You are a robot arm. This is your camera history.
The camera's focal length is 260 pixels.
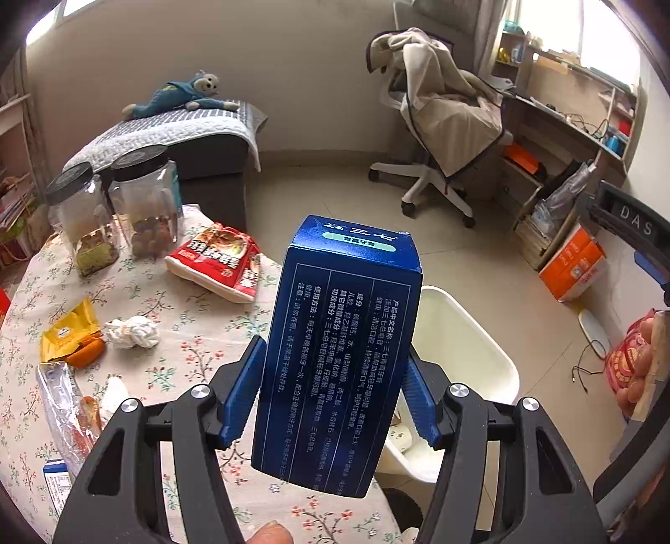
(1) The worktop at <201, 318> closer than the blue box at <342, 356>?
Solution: no
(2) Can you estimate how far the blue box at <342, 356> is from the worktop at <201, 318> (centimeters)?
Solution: about 25.1 centimeters
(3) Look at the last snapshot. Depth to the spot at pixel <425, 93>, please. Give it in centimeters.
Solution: about 68.9 centimeters
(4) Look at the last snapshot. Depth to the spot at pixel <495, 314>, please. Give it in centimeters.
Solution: about 72.1 centimeters
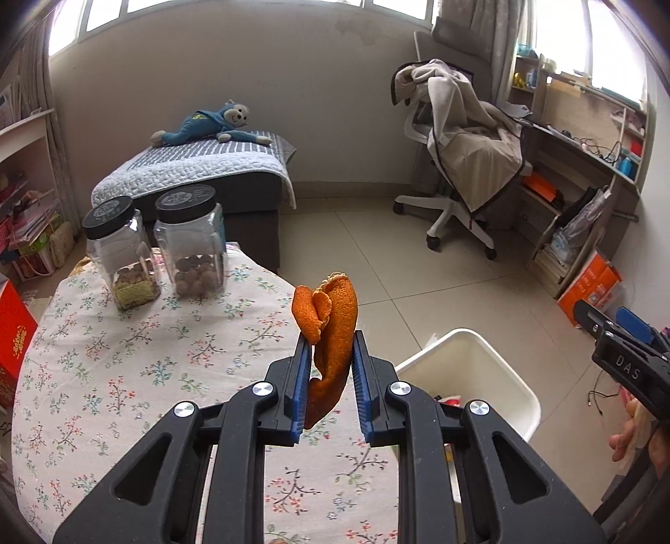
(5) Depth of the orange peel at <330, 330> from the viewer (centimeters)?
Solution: about 10.7 centimeters
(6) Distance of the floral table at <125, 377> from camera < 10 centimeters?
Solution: no
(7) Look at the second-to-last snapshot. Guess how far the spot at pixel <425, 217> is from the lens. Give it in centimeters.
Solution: about 105.8 centimeters
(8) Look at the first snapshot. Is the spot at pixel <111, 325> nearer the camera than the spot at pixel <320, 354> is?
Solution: no
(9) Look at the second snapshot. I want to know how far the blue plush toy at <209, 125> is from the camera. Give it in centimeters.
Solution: about 70.4 centimeters
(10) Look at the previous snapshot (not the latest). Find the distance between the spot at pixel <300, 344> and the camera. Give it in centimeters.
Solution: about 9.5 centimeters
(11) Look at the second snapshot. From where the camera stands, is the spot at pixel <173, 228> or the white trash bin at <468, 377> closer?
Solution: the spot at pixel <173, 228>
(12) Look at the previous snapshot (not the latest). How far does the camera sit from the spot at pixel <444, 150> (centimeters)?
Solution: about 74.1 centimeters
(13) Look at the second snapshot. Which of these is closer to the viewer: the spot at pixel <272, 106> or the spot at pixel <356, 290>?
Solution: the spot at pixel <356, 290>
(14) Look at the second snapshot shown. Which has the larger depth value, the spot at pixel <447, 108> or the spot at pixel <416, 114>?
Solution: the spot at pixel <416, 114>
